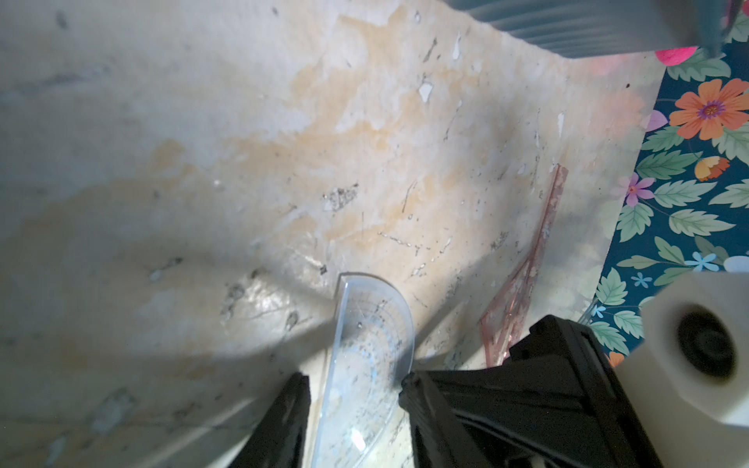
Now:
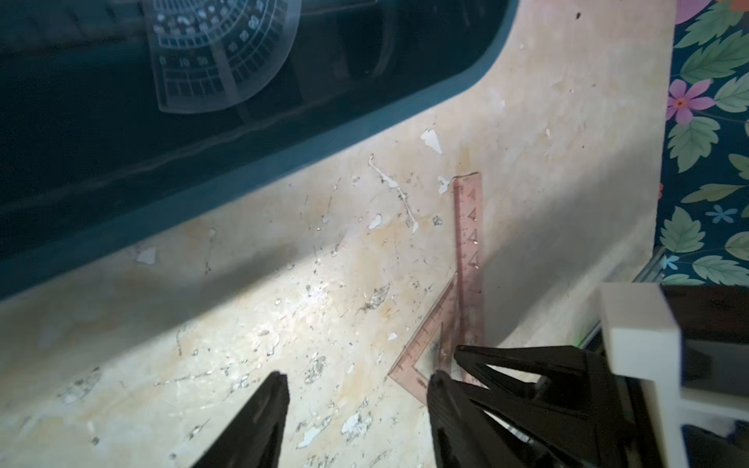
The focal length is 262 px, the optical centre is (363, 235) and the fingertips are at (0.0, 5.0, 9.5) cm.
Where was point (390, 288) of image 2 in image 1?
[506, 236]
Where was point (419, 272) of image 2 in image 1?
[521, 234]
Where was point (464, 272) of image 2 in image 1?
[540, 238]
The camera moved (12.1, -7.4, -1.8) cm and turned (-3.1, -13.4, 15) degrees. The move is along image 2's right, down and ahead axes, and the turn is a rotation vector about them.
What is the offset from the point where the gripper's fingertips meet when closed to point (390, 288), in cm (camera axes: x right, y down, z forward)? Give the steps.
In image 1: (506, 236)
Lens distortion: small
With the camera's turn undone = (506, 236) rotated by (3.1, 13.4, -15) degrees = (592, 168)
Shift in x = 592 - 390 = 202 px
Pixels from centre = 592 - 363 = 229 px
Depth = (focal length × move right - pixels from centre × move ahead) / shift = (262 × 12.1 - 229 × (-1.8)) / 202 = (3170.2 - (-412.2)) / 202 = 3582.4 / 202 = 17.7 cm
Right of the camera ≈ 1.8 cm
Down from the camera ≈ 3.4 cm
From the fingertips = (right, down, depth) - fingertips = (1.8, 3.4, 17.7) - (0.0, 5.0, 9.5) = (1.8, -1.6, 8.2) cm
Would the fingertips close on that exact spot? no
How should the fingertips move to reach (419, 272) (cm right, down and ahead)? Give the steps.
In image 1: (521, 234)
Lens distortion: small
With the camera's turn undone = (521, 234) rotated by (3.1, 13.4, -15) degrees = (612, 160)
Shift in x = 612 - 419 = 193 px
Pixels from centre = 612 - 363 = 249 px
Depth = (focal length × move right - pixels from centre × move ahead) / shift = (262 × 12.1 - 249 × (-1.8)) / 193 = (3170.2 - (-448.2)) / 193 = 3618.4 / 193 = 18.7 cm
Right of the camera ≈ 4.0 cm
Down from the camera ≈ 2.5 cm
From the fingertips = (right, down, depth) - fingertips = (4.0, 2.5, 18.7) - (0.0, 5.0, 9.5) = (4.0, -2.5, 9.2) cm
Would the fingertips close on that exact spot? no
